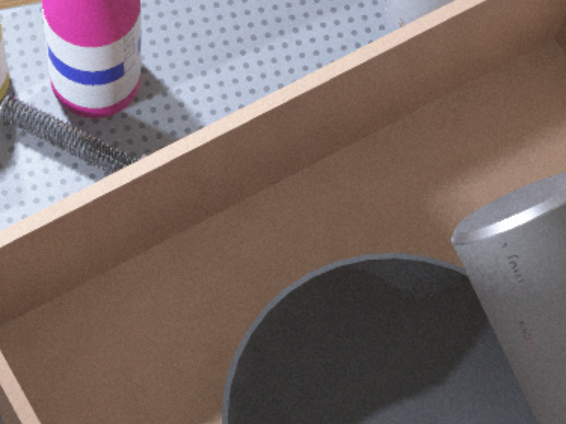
Q1. Depth estimate for the spot at <343, 219>, please.
A) 0.621 m
B) 1.057 m
A1. B) 1.057 m

Q2. Measure the spot at <548, 101> to the spot at <192, 377>, straight line.
A) 0.269 m
B) 0.132 m
C) 1.122 m
D) 0.549 m
A2. A) 0.269 m

Q3. Straight-line distance, the spot at <343, 219> to the spot at <320, 127>?
A) 0.032 m
B) 0.133 m
C) 0.065 m
D) 0.016 m
A3. C) 0.065 m

Q4. From the camera, how far is the spot at <446, 344>?
A) 1.012 m
B) 0.329 m
C) 0.577 m
A4. A) 1.012 m

Q5. Say the depth of the spot at <548, 101>.
A) 1.848 m
B) 1.093 m
C) 3.125 m
A5. B) 1.093 m

Q6. how far away is the spot at <522, 142> from the camera in this shot
A) 1.082 m
B) 2.476 m
C) 1.637 m
A6. A) 1.082 m

Q7. Range to the spot at <252, 231>?
A) 1.945 m
B) 1.050 m
A7. B) 1.050 m

Q8. What's the camera depth reading for the spot at <192, 377>?
A) 0.510 m
B) 1.017 m
A8. B) 1.017 m

